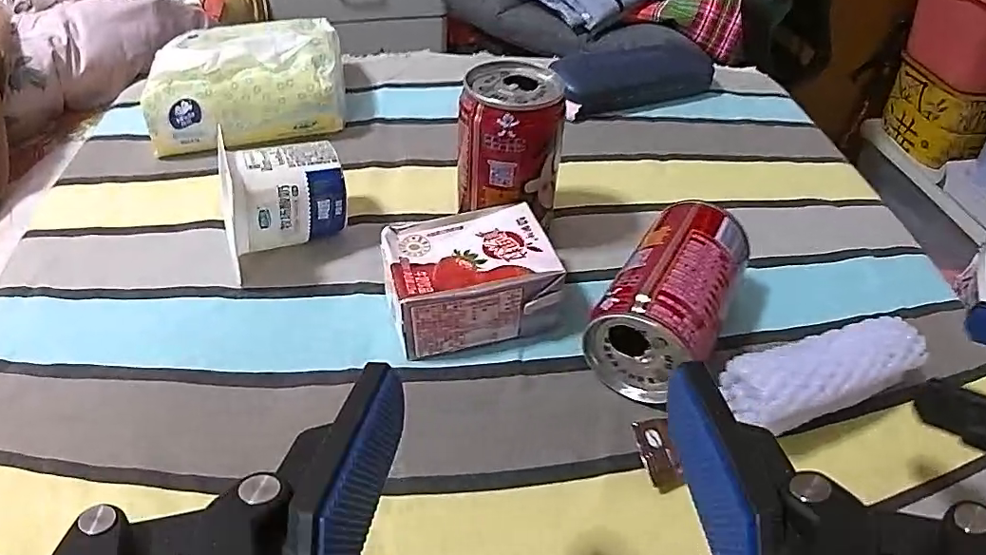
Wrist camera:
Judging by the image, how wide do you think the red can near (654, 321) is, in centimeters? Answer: ~4.7 cm.
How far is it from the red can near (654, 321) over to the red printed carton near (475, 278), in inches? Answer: ~2.9 in.
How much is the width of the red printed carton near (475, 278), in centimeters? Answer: ~7.2 cm.
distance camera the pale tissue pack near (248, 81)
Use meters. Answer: ~0.318 m.
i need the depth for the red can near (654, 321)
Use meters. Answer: ~0.208 m.
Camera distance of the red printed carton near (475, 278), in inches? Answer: ~9.1 in.
